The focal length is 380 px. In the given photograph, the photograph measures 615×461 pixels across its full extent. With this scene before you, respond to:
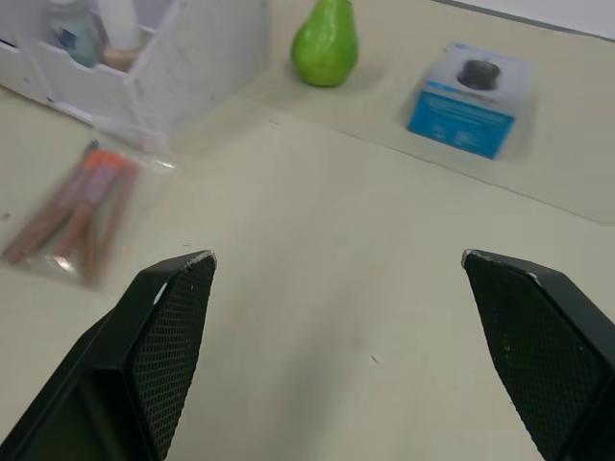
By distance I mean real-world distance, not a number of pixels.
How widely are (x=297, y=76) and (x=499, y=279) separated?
376 mm

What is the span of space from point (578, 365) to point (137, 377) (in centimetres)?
7.2

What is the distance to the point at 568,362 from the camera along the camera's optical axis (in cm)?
6.4

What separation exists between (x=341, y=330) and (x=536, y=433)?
0.154m

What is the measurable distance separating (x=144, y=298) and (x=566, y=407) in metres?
0.076

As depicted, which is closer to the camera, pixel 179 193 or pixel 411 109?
pixel 179 193

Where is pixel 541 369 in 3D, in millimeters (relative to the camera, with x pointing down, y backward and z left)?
(26, -70, -44)

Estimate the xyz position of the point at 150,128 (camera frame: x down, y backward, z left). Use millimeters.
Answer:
(-82, -306, 128)

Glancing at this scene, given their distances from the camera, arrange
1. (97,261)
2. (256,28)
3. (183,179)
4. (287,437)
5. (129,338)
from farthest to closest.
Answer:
(256,28) > (183,179) > (97,261) > (287,437) > (129,338)

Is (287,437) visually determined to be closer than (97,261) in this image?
Yes

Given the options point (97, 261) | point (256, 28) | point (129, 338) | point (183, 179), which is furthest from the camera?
point (256, 28)

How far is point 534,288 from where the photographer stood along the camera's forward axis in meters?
0.073

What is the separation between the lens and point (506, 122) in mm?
311

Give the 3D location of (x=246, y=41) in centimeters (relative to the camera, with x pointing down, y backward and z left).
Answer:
(-18.5, -37.2, 6.0)

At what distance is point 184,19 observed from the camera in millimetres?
290

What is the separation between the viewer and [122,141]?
12.64 inches

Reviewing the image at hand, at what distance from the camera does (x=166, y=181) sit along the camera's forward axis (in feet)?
0.965

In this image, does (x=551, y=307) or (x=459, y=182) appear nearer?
(x=551, y=307)

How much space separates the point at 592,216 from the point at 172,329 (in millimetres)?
333

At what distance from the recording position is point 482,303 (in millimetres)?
92

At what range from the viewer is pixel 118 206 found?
274mm

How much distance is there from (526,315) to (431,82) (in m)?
0.299

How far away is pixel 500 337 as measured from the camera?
0.084 m
